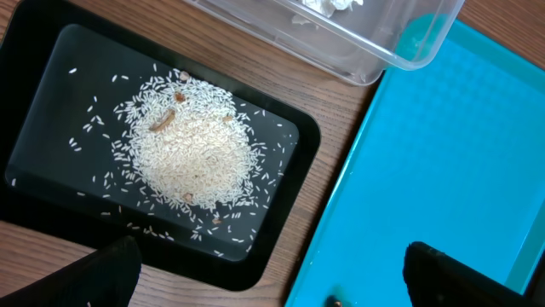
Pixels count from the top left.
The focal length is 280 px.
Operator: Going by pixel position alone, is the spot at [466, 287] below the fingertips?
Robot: Yes.
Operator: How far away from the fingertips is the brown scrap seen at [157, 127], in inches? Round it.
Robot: Measured at the fingertips, my distance to the brown scrap seen at [157, 127] is 9 inches.
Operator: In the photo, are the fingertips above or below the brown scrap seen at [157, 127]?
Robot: In the photo, the fingertips are below the brown scrap seen at [157, 127].
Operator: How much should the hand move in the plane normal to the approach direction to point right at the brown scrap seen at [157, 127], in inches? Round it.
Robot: To center the brown scrap seen at [157, 127] on the tool axis, the gripper moves 4 inches to the left and 1 inch down.
